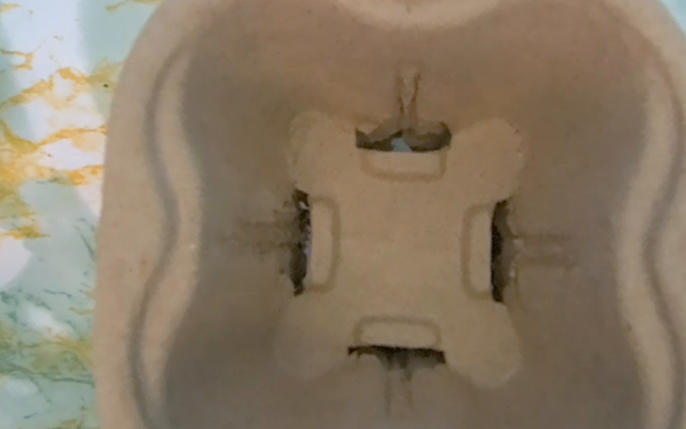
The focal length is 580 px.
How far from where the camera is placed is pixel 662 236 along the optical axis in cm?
9.4

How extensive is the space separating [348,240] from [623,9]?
0.238 ft

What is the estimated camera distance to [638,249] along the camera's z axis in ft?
0.314

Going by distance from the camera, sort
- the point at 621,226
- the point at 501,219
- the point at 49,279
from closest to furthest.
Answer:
1. the point at 621,226
2. the point at 501,219
3. the point at 49,279

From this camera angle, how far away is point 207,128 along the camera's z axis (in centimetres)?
10.9

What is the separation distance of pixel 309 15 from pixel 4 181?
0.402 ft

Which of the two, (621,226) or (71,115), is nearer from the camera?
(621,226)

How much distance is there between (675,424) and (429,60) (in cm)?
7.2

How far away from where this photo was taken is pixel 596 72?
0.103 metres

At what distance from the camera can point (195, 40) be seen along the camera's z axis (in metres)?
0.101

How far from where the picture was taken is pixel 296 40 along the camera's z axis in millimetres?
111

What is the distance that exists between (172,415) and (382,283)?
5.5 cm

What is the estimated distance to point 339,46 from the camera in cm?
11.1

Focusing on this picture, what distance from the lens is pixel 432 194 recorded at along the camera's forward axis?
13.5cm

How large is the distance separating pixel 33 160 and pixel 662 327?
17.0 centimetres

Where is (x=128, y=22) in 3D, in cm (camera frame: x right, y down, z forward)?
(-6.5, -5.6, 17.8)

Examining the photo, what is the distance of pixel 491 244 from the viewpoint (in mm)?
137

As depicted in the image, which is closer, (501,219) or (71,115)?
(501,219)

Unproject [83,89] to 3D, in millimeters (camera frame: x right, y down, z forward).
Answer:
(-78, -36, 178)

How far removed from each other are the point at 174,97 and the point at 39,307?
10.5cm

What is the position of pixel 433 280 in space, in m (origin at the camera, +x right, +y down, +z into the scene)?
(0.022, 0.014, 0.134)

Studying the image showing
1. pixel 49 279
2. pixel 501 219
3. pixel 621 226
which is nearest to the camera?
pixel 621 226
